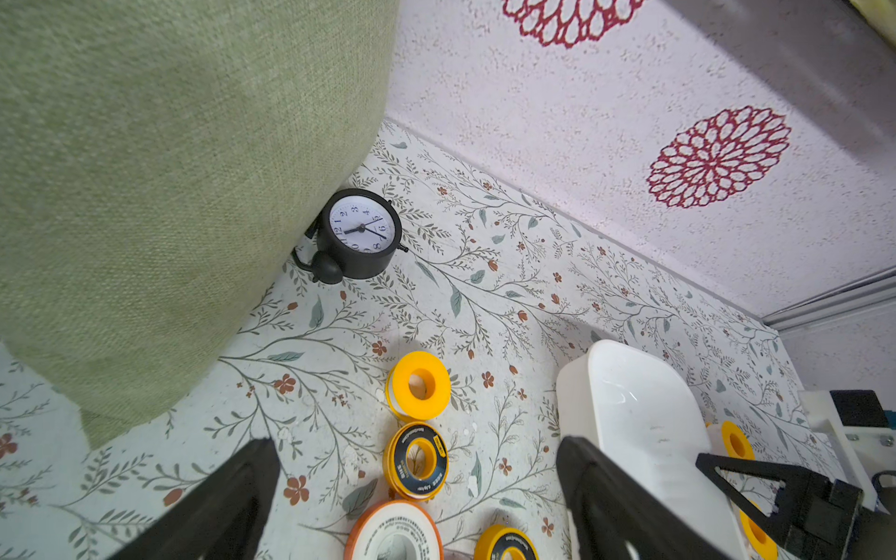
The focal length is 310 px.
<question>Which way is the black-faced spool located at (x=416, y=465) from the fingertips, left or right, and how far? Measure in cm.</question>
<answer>left by 0.9 centimeters</answer>
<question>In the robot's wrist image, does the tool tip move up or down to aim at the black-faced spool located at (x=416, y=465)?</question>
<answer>down</answer>
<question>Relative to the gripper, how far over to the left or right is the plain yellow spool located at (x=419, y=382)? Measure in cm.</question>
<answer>left by 0.7 centimeters</answer>
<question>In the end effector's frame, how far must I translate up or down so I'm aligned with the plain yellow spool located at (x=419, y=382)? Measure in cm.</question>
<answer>down by 14.0 centimeters</answer>
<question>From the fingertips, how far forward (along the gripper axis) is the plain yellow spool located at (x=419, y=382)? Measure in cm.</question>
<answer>17.3 centimeters</answer>
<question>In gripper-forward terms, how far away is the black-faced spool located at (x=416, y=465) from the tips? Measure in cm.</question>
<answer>11.6 centimeters</answer>
